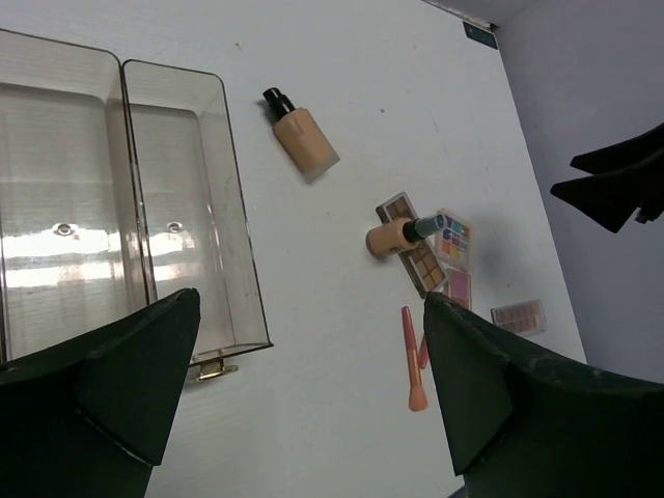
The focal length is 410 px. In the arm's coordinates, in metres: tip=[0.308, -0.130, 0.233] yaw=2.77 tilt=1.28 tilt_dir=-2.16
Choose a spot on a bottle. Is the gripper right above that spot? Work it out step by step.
Bottle: pixel (309, 149)
Spot straight below the gripper: (151, 345)
Error right in the picture ≈ 0.119 m
Error up in the picture ≈ 0.200 m
Picture right, in the arm's axes = (cos(yaw), sin(yaw)) = (cos(2.77), sin(2.77)) = (-0.932, 0.363)
Picture up, in the arm's axes = (-sin(yaw), cos(yaw)) = (-0.363, -0.932)
Move = error right * picture right + error up * picture up = 0.119 * (-0.932, 0.363) + 0.200 * (-0.363, -0.932) = (-0.184, -0.143) m
Target = tip + move = (0.308, -0.130) + (-0.184, -0.143) = (0.124, -0.273) m
Length of the move = sqrt((-0.184)^2 + (-0.143)^2) = 0.233 m
Lined up (within 0.02 m)? 0.233 >= 0.02, so no
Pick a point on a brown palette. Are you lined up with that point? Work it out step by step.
Brown palette: pixel (425, 270)
Spot straight below the gripper: (151, 345)
Error right in the picture ≈ 0.313 m
Error up in the picture ≈ 0.112 m
Picture right, in the arm's axes = (cos(yaw), sin(yaw)) = (cos(2.77), sin(2.77)) = (-0.932, 0.363)
Picture up, in the arm's axes = (-sin(yaw), cos(yaw)) = (-0.363, -0.932)
Move = error right * picture right + error up * picture up = 0.313 * (-0.932, 0.363) + 0.112 * (-0.363, -0.932) = (-0.332, 0.009) m
Target = tip + move = (0.308, -0.130) + (-0.332, 0.009) = (-0.024, -0.121) m
Length of the move = sqrt((-0.332)^2 + 0.009^2) = 0.332 m
Lined up (within 0.02 m)? 0.332 >= 0.02, so no
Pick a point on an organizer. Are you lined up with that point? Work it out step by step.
Organizer: pixel (122, 215)
Spot straight below the gripper: (151, 345)
Error right in the picture ≈ -0.036 m
Error up in the picture ≈ 0.099 m
Picture right, in the arm's axes = (cos(yaw), sin(yaw)) = (cos(2.77), sin(2.77)) = (-0.932, 0.363)
Picture up, in the arm's axes = (-sin(yaw), cos(yaw)) = (-0.363, -0.932)
Move = error right * picture right + error up * picture up = -0.036 * (-0.932, 0.363) + 0.099 * (-0.363, -0.932) = (-0.002, -0.105) m
Target = tip + move = (0.308, -0.130) + (-0.002, -0.105) = (0.306, -0.235) m
Length of the move = sqrt((-0.002)^2 + (-0.105)^2) = 0.105 m
Lined up (within 0.02 m)? 0.105 >= 0.02, so no
